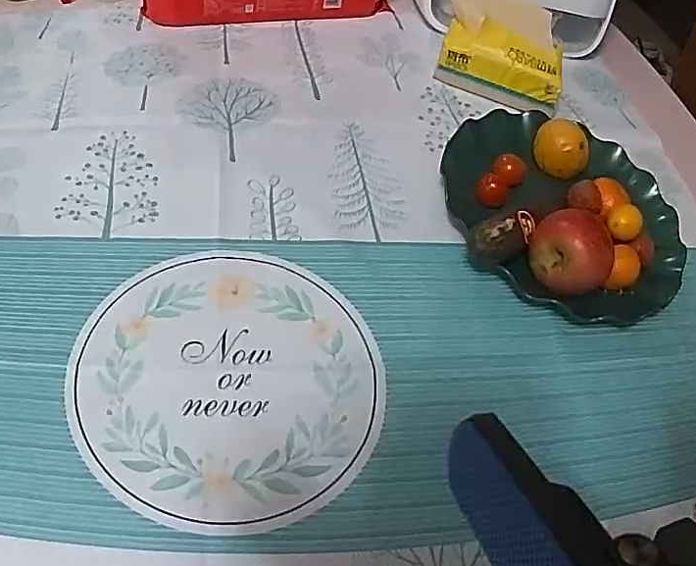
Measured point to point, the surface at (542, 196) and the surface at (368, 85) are 21.2 cm apart.
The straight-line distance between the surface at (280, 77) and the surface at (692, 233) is 45.9 cm.
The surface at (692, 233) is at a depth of 55.1 cm.
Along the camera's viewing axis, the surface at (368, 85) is 60.1 cm out.
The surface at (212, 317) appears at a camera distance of 40.4 cm.
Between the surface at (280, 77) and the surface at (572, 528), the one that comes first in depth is the surface at (572, 528).
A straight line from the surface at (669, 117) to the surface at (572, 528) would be 75.3 cm long.
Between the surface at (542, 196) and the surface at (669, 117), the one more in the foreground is the surface at (542, 196).
